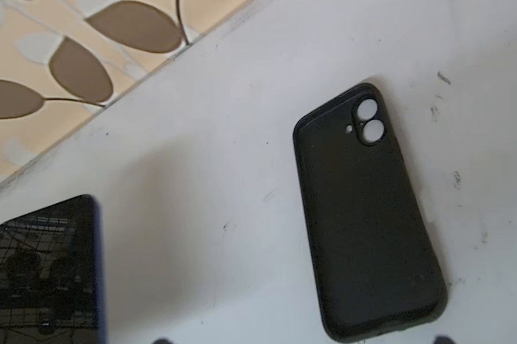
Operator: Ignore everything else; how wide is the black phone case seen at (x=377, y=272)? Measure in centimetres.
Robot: Somewhere near 7.4 cm.
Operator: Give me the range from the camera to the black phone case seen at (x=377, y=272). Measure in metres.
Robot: The depth is 0.229 m.
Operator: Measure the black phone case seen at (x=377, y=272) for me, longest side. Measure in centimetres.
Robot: 15.3 cm or so.
